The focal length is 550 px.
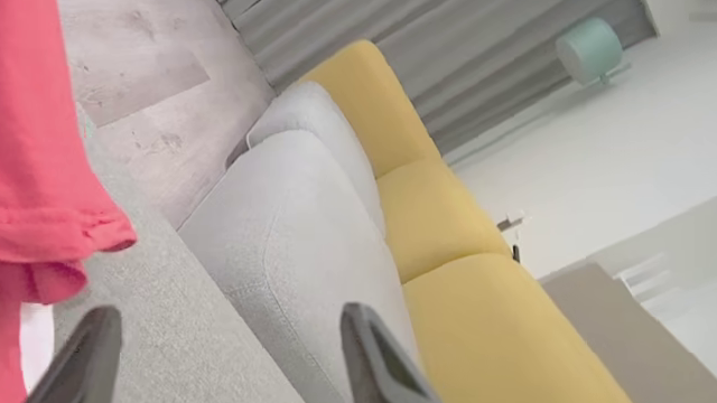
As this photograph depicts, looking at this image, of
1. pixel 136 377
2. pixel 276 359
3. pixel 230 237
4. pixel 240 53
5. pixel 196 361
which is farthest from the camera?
pixel 240 53

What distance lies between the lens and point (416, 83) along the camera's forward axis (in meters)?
3.63

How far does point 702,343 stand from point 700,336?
0.03m

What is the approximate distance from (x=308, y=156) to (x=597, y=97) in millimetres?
2354

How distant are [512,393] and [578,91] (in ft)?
8.99

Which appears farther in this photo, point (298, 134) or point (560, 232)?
point (560, 232)

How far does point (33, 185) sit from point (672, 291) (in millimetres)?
2136

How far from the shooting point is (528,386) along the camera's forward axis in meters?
1.11

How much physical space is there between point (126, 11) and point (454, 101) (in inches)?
92.62

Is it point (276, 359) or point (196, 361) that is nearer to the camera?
point (196, 361)

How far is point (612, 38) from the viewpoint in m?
3.08

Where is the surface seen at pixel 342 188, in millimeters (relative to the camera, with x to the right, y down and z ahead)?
(-44, -30, 1391)

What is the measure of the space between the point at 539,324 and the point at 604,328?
1.470ft

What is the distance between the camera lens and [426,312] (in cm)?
153.0

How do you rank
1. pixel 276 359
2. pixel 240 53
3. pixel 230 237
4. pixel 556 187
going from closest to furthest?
pixel 276 359
pixel 230 237
pixel 556 187
pixel 240 53

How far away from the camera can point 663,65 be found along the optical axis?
3188mm

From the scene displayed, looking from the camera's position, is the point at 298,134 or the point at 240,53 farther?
the point at 240,53

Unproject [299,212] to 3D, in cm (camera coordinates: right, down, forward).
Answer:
(-9.5, 1.7, 89.8)

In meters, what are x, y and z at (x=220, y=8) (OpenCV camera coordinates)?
(-0.823, -1.149, 3.326)

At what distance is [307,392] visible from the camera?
64.2 centimetres

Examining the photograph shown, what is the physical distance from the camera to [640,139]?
2558 mm

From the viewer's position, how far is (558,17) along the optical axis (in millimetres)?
3590

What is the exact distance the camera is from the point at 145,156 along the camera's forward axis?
127.9 cm
